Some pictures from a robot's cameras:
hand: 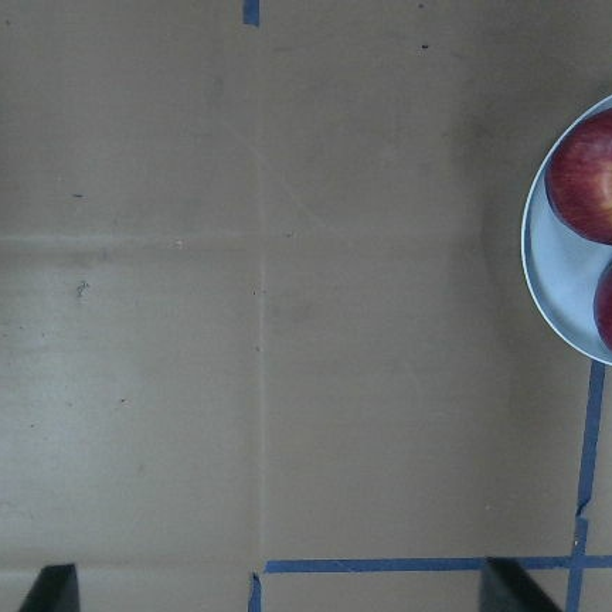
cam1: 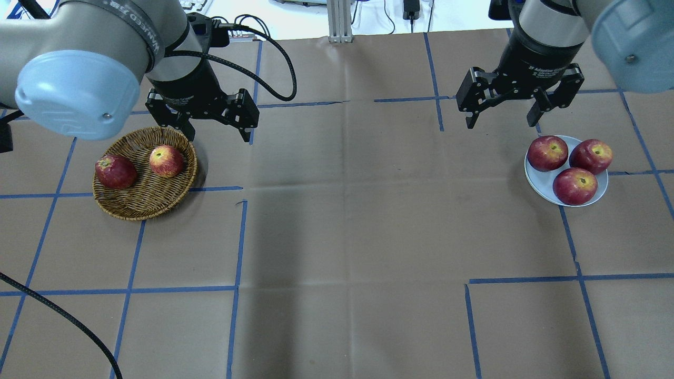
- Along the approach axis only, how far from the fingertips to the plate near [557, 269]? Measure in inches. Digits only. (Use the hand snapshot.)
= 11.1
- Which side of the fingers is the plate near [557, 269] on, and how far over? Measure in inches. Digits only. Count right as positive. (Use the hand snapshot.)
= 8.0
